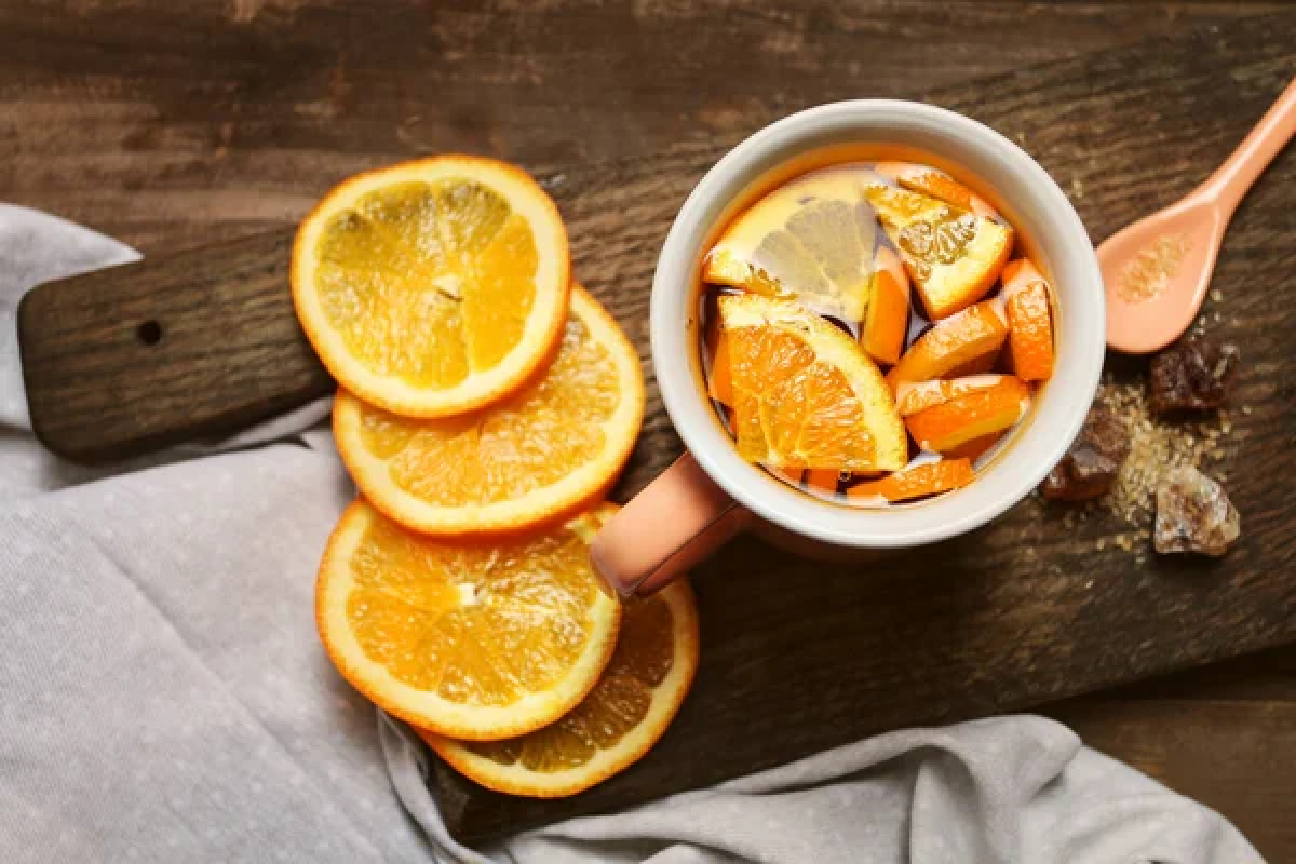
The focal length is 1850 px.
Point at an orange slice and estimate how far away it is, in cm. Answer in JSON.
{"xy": [506, 441], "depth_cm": 46.1}
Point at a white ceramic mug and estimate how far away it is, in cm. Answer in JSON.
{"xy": [713, 454], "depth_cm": 38.7}
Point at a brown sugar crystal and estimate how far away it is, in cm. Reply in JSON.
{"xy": [1089, 459], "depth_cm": 45.5}
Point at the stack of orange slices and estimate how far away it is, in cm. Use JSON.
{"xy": [482, 480], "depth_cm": 45.7}
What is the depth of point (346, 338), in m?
0.461
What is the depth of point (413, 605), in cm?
46.0
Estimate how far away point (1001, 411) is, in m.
0.402
